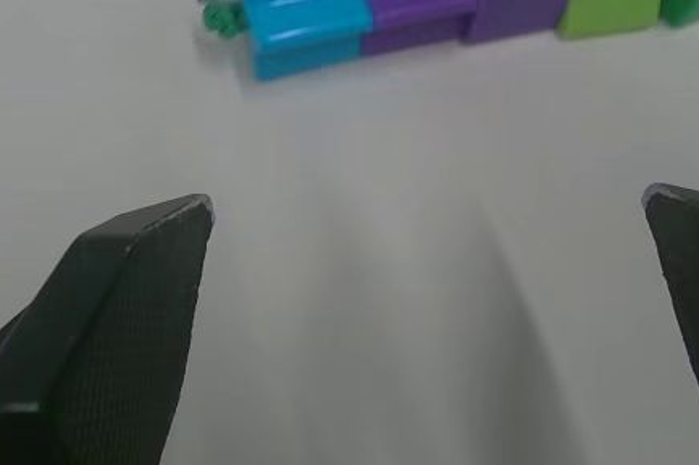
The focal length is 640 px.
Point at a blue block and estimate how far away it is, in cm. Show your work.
Location: (278, 65)
Edges: (254, 68), (359, 49)
Span in pixels = √((359 - 254)² + (68 - 49)²) = 107 px
True span ≈ 3.0 cm
Depth = focal length · true span / span in pixels = 640 · 3.0 / 107 = 17.9 cm
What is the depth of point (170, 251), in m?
0.084
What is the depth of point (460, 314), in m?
0.147
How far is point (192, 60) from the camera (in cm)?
18.0
